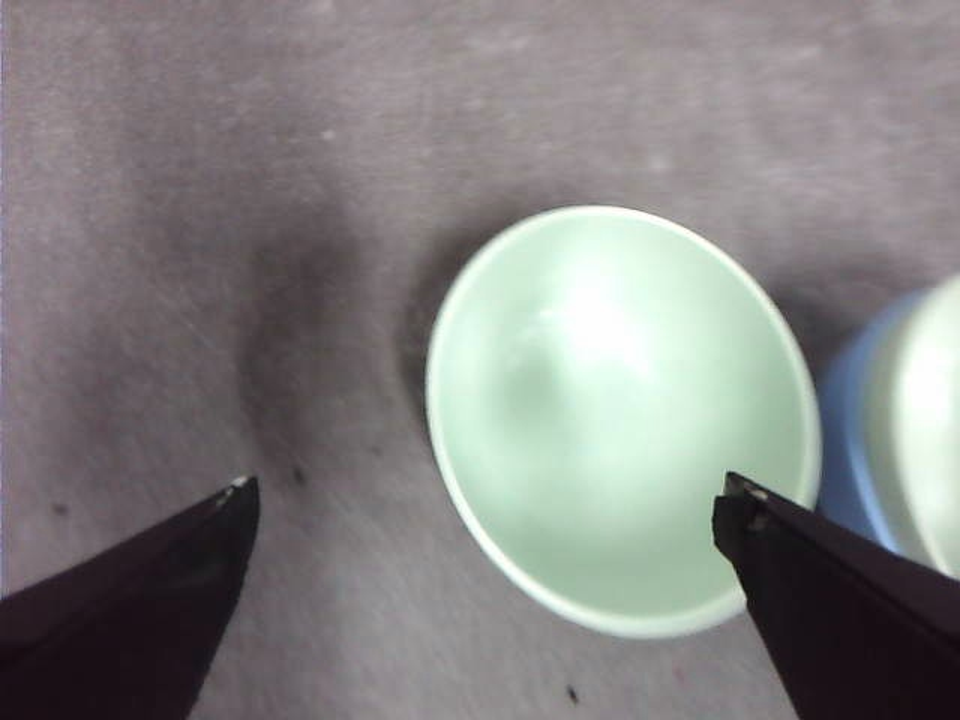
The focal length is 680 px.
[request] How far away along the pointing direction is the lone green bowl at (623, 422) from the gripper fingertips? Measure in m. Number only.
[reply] 0.138
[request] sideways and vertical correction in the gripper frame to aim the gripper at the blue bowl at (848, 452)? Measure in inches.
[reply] right 5.1 and down 1.8
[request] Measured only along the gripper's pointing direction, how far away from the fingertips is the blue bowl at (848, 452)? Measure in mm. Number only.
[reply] 105
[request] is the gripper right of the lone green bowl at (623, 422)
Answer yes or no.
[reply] No
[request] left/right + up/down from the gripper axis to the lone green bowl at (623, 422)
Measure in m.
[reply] right 0.054 and down 0.050
